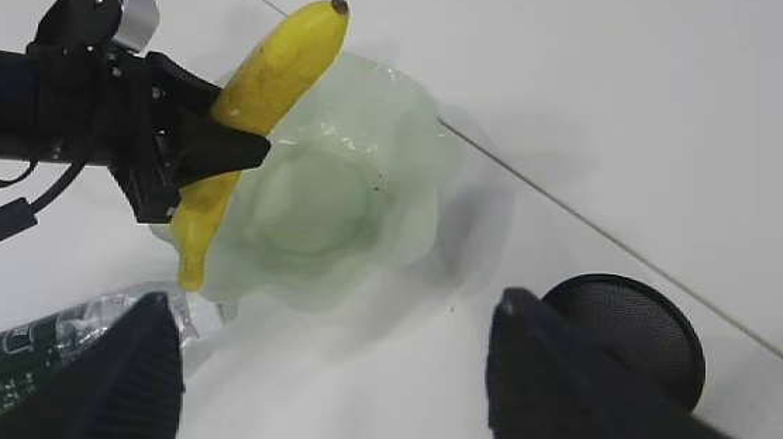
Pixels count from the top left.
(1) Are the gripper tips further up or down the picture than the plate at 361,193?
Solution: Down.
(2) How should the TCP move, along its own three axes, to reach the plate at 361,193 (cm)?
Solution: Right 3.2 cm, then down 16.7 cm, then forward 37.6 cm.
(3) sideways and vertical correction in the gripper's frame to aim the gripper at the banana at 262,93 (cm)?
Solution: Left 3.0 cm, then down 4.1 cm.
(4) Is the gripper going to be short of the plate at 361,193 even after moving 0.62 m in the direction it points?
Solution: No.
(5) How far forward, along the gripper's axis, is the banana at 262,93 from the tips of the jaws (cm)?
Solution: ~24.3 cm.
